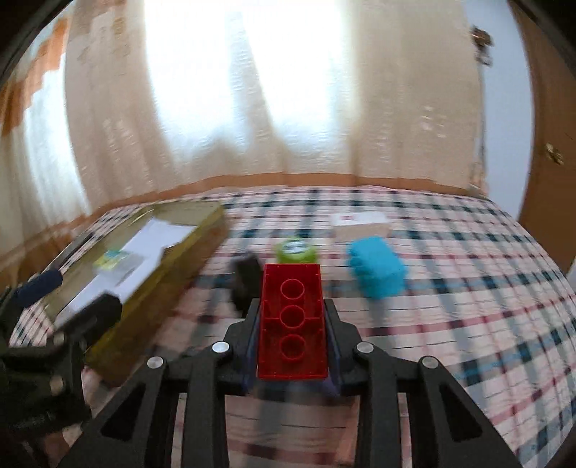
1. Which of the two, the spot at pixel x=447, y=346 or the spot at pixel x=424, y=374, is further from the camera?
spot at pixel x=447, y=346
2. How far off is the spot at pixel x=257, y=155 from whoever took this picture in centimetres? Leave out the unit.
45.7
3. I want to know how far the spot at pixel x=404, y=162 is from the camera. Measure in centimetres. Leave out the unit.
41.3
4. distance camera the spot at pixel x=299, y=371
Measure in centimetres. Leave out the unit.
9.1
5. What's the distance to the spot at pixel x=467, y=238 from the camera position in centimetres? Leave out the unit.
27.6
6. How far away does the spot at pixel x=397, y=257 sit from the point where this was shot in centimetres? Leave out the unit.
20.8
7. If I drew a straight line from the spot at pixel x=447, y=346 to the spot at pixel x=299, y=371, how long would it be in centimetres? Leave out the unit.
15.0
